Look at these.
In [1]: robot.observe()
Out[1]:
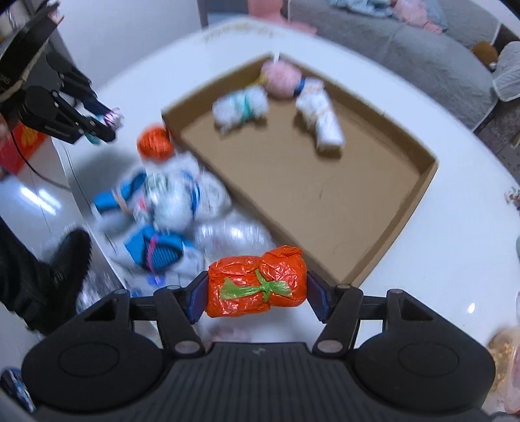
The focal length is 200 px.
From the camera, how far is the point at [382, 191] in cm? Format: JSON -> {"result_cm": 24.7}
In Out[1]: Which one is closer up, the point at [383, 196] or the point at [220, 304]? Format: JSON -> {"result": "point at [220, 304]"}
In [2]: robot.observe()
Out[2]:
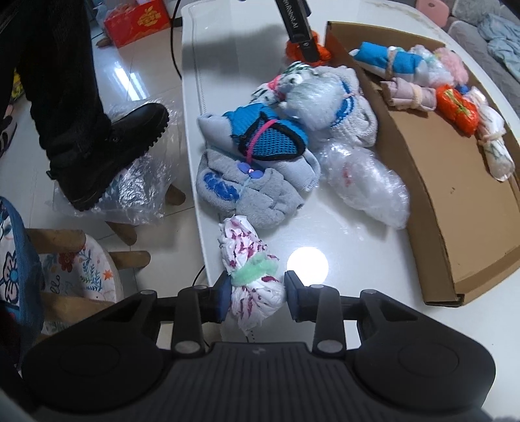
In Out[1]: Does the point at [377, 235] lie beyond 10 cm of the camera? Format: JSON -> {"result": true}
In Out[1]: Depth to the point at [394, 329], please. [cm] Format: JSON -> {"result_cm": 5.4}
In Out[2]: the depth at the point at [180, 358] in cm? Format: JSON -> {"result_cm": 4.8}
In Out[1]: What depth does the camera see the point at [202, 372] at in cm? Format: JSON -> {"result_cm": 4.1}
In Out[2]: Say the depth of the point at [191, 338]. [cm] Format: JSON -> {"result_cm": 5.7}
